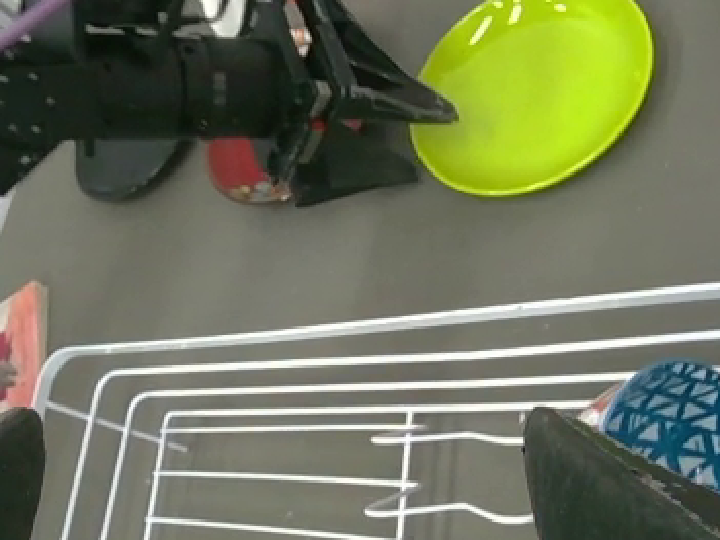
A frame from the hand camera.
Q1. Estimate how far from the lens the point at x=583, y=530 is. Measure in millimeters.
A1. 121 millimeters

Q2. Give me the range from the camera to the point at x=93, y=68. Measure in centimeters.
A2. 38.1 centimeters

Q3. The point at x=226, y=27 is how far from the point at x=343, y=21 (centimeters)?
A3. 8.0 centimeters

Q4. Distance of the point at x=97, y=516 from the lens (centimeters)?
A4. 56.6 centimeters

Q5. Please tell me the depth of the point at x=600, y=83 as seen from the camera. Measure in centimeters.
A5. 48.9 centimeters

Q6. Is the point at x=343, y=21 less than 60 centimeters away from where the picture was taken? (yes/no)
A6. yes

